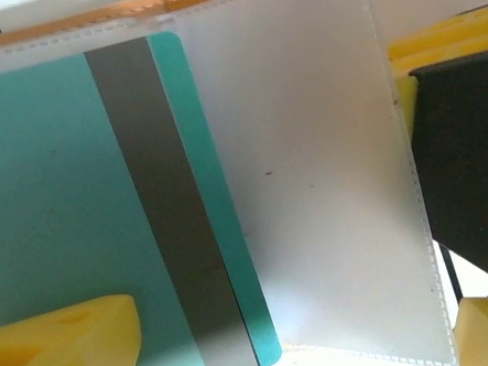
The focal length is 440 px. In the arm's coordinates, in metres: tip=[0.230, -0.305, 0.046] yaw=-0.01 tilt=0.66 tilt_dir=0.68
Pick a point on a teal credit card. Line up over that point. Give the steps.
Teal credit card: pixel (84, 185)
Where the gripper would land: (252, 285)
Offset right in the picture ≈ -0.038 m
Offset up in the picture ≈ 0.029 m
Picture right, in the arm's axes = (cos(yaw), sin(yaw)) = (cos(-0.01), sin(-0.01)) = (1.000, -0.010)
Picture up, in the arm's axes = (-sin(yaw), cos(yaw)) = (0.010, 1.000)
Move = offset right * picture right + offset up * picture up = -0.038 * (1.000, -0.010) + 0.029 * (0.010, 1.000) = (-0.038, 0.029) m
New position = tip + move = (0.230, -0.305) + (-0.038, 0.029) = (0.192, -0.276) m
Length of the move = sqrt((-0.038)^2 + 0.029^2) = 0.048 m
Already lined up (within 0.02 m)? 0.048 >= 0.02, so no
